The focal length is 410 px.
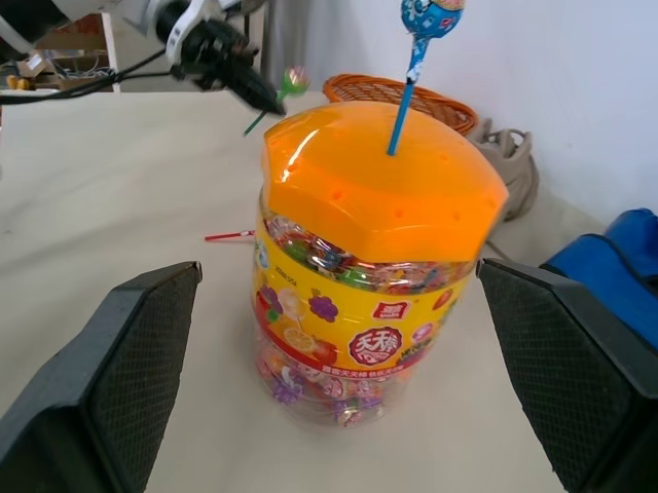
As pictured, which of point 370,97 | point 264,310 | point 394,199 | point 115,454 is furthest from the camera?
point 370,97

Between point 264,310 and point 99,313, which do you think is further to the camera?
point 264,310

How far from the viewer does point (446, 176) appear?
7.85 inches

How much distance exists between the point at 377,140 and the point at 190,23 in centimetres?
24.4

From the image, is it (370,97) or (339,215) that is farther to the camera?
(370,97)

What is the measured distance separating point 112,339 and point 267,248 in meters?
0.174

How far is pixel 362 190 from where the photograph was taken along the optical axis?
0.190m

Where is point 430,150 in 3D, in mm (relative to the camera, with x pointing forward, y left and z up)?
(208, -56, 49)

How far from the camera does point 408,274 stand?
0.676 ft

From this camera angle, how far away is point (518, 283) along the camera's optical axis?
0.276 feet

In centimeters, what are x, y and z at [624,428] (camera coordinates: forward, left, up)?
(5.7, -4.3, -2.6)

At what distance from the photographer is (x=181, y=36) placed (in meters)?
0.351

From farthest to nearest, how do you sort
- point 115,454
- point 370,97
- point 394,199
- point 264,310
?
point 370,97 > point 264,310 > point 394,199 > point 115,454

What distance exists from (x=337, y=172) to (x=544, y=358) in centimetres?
13.9

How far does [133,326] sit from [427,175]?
16.1 cm

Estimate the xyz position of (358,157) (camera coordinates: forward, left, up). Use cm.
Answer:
(20.1, -1.8, 4.4)

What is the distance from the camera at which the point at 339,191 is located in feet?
0.626

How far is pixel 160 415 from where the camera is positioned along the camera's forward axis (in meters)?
0.074

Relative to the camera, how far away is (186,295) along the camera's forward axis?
0.303 feet

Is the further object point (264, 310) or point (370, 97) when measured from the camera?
point (370, 97)

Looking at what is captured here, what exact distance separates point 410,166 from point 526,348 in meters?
0.132

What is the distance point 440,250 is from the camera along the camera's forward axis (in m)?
0.198

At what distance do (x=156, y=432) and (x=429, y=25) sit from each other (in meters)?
0.179
